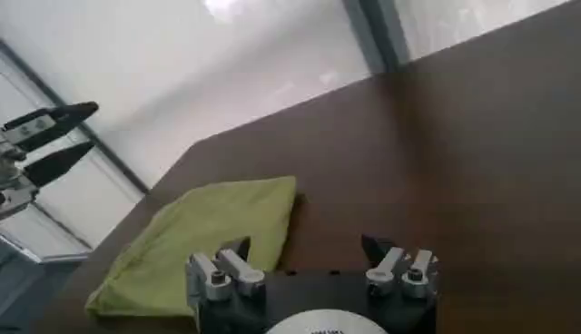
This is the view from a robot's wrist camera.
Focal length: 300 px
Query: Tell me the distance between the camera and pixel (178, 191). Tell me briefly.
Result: 65.9 centimeters or so.
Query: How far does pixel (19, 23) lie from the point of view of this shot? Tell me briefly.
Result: Around 85.1 centimeters.
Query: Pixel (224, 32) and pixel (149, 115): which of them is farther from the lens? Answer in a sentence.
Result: Pixel (149, 115), it's more distant.
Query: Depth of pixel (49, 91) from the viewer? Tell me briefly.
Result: Close to 98.1 centimeters.
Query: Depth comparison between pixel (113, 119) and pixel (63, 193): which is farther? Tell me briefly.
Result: Pixel (63, 193), I'd say.
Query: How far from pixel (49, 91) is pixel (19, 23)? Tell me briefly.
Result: Roughly 20.8 centimeters in a straight line.
